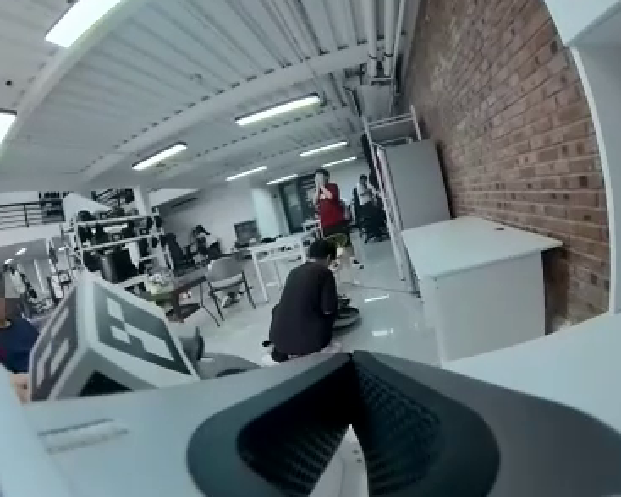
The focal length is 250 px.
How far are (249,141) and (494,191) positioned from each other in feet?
12.49

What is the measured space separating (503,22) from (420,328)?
74.70 inches

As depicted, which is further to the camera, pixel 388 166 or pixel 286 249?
pixel 286 249

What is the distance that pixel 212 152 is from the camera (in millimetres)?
4185

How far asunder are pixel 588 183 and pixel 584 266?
1.000 feet

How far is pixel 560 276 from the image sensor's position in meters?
0.75

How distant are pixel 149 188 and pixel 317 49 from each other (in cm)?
382.6

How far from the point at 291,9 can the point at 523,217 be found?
7.847 ft

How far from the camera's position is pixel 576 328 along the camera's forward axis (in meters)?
0.30

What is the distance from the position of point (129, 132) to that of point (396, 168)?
371.4 centimetres

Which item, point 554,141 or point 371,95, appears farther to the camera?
point 371,95

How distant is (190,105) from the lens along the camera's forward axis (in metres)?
3.05

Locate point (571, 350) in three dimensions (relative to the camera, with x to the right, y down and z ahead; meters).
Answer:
(0.404, 0.176, 0.268)

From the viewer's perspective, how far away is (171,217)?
449.8cm

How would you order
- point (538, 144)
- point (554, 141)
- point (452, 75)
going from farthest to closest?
1. point (452, 75)
2. point (538, 144)
3. point (554, 141)

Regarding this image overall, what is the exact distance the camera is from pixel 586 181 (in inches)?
19.95

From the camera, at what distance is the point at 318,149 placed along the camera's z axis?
3.91 meters

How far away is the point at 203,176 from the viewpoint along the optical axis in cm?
428.2

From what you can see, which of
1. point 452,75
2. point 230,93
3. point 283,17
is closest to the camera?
point 452,75

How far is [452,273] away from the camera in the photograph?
2.750 feet

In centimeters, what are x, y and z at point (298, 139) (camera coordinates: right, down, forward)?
(-22.5, -175.8, 393.2)

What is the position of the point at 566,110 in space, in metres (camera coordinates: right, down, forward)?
(0.801, -0.438, 0.498)
